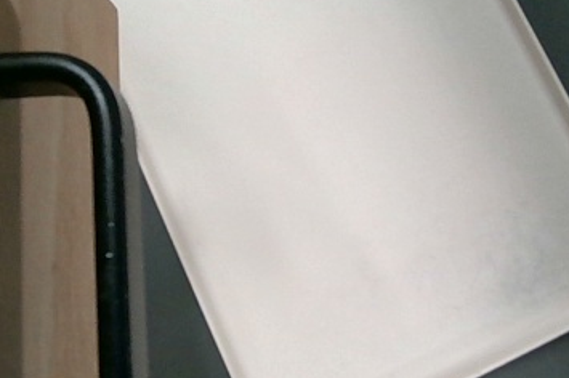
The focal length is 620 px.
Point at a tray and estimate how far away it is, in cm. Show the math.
Pixel: (395, 212)
Opposite edges: (161, 208), (528, 25)
Size in pixels = sqrt((528 - 161)**2 + (208 - 25)**2) = 410 px
Real size ~ 27.4 cm
Depth = focal length * real size / size in pixels = 620 * 27.4 / 410 = 41.4 cm
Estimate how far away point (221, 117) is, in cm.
40.9
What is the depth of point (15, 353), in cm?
15.2
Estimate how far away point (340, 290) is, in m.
0.394
